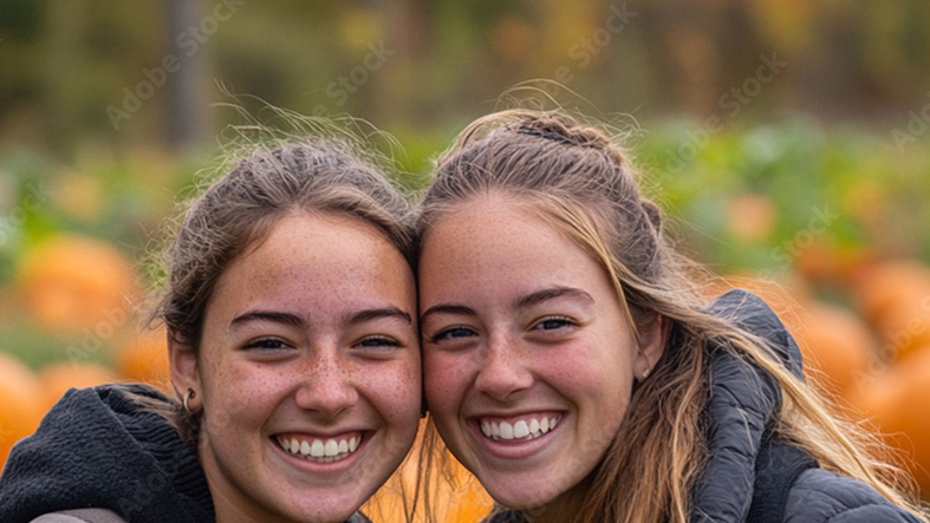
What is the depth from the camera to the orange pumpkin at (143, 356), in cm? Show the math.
Edges: (163, 328), (163, 392)
True span parallel to the image plane ≈ 33.3 cm
Span in the image = 392 − 328 = 64 px
Focal length ≈ 1420 px
Distance = focal length × true span ÷ span in the image = 1420 × 33.3 ÷ 64 = 738.8 cm
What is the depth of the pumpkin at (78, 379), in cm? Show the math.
Edges: (45, 406), (114, 375)
True span parallel to the image plane ≈ 36.7 cm
Span in the image = √((114 − 45)² + (406 − 375)²) = 76 px
Distance = focal length × true span ÷ span in the image = 1420 × 36.7 ÷ 76 = 685.7 cm
